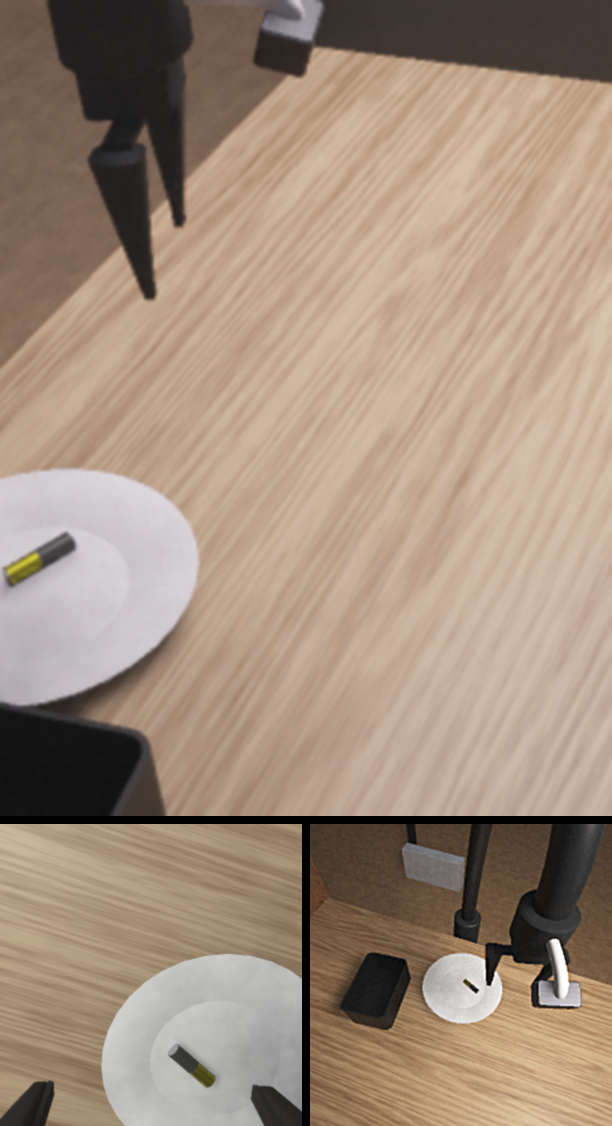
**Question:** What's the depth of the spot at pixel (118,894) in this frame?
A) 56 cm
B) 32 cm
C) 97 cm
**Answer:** B)

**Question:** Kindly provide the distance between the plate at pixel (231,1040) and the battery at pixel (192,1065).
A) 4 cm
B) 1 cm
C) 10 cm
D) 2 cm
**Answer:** A)

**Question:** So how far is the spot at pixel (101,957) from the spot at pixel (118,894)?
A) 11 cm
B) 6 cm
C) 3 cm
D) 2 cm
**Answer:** B)

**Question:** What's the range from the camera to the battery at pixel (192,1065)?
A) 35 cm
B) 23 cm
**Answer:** A)

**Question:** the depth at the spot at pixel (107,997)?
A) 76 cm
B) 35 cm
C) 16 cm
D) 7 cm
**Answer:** B)

